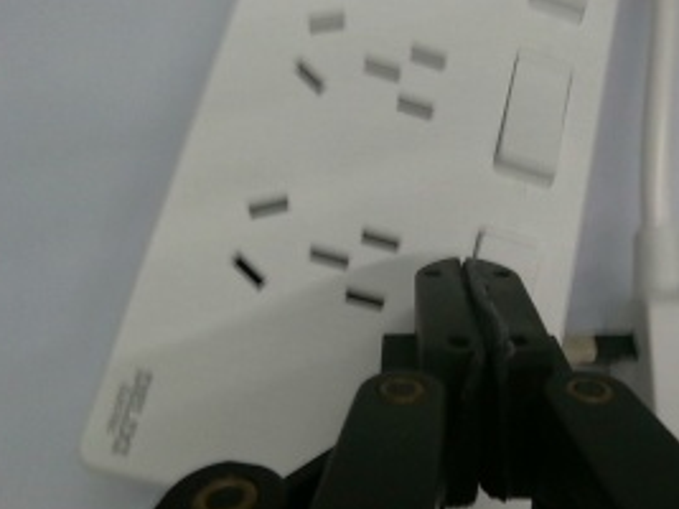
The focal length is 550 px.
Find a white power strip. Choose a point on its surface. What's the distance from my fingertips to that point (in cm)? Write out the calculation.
Where the fingertips would meet: at (474, 334), depth ≈ 11.2 cm
White power strip: at (390, 153), depth ≈ 11.7 cm
Ahead = object depth - fingertip depth = 11.7 - 11.2 = 0.5 cm
Right of the fingertips ≈ -1.7 cm
Down from the fingertips ≈ -3.8 cm
Straight-line distance = sqrt(ahead^2 + right^2 + down^2) = sqrt(0.5^2 + (-1.7)^2 + (-3.8)^2) = 4.2 cm
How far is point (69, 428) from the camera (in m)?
0.118
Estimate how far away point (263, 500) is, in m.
0.056
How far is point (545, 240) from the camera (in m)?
0.119
